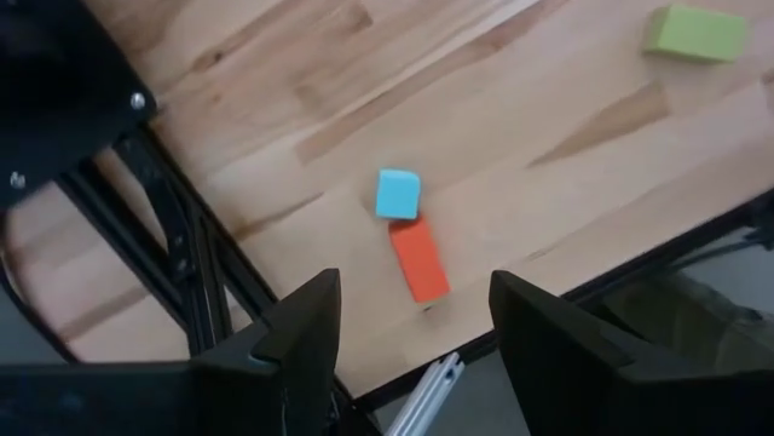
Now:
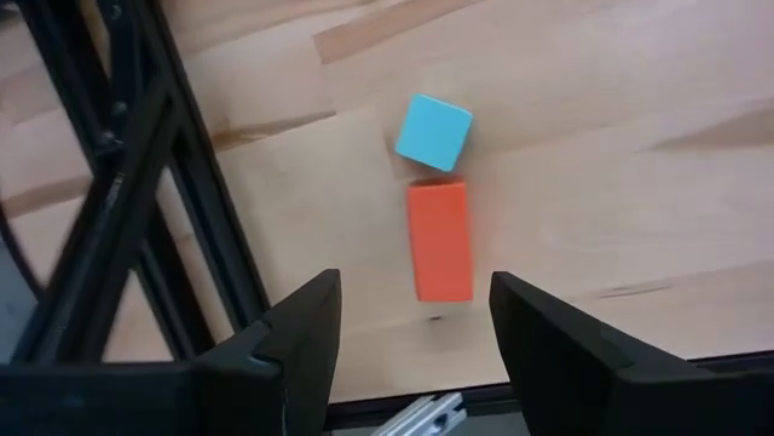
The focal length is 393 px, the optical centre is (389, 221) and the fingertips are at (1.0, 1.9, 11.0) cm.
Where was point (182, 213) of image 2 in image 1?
[227, 293]
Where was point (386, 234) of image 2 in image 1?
[379, 263]
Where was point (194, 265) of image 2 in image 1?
[238, 325]
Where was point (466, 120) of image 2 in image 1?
[417, 182]
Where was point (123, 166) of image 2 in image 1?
[203, 281]
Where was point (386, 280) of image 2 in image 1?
[387, 293]
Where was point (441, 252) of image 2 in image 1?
[424, 268]
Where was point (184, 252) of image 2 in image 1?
[233, 319]
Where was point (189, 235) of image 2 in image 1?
[234, 307]
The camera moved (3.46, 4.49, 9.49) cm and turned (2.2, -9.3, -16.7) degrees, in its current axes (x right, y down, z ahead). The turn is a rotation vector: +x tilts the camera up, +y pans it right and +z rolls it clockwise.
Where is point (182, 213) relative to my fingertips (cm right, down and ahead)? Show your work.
Match in image 1: (227, 293)
Lens distortion: small
Without the rotation = (227, 293) rotated by (-2.2, 9.3, 16.7) degrees = (281, 266)
Parallax in x = 281 - 182 = 99 px
Pixels from centre = 281 - 389 = -108 px
Depth = (focal length * move right - pixels from centre * move ahead) / parallax = (393 * 3.46 - (-108) * 9.49) / 99 = (1359.78 - (-1024.92)) / 99 = 2384.7 / 99 = 24.1 cm
Right of the camera: about -12.9 cm
Down from the camera: about -0.5 cm
From the fingertips = (right, down, depth) - fingertips = (-12.9, -0.5, 24.1) - (1.0, 1.9, 11.0) = (-13.9, -2.4, 13.1) cm
If I closed now, would that point be between the fingertips? no
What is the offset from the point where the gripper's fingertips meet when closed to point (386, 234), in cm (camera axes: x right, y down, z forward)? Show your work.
Match in image 1: (379, 263)
Lens distortion: small
Without the rotation = (379, 263) rotated by (-2.2, 9.3, 16.7) degrees = (428, 283)
Parallax in y = 283 - 234 = 49 px
Pixels from centre = 283 - 221 = 62 px
Depth = (focal length * move down - pixels from centre * move ahead) / parallax = (393 * 4.49 - 62 * 9.49) / 49 = (1764.57 - 588.38) / 49 = 1176.19 / 49 = 24.0 cm
Right of the camera = (x - centre x) * depth / focal length = (386 - 389) * 24.0 / 393 = -0.2 cm
Down from the camera = (y - centre y) * depth / focal length = (234 - 221) * 24.0 / 393 = 0.8 cm
From the fingertips = (right, down, depth) - fingertips = (-0.2, 0.8, 24.0) - (1.0, 1.9, 11.0) = (-1.2, -1.1, 13.0) cm
If I closed now, would that point be between the fingertips? no
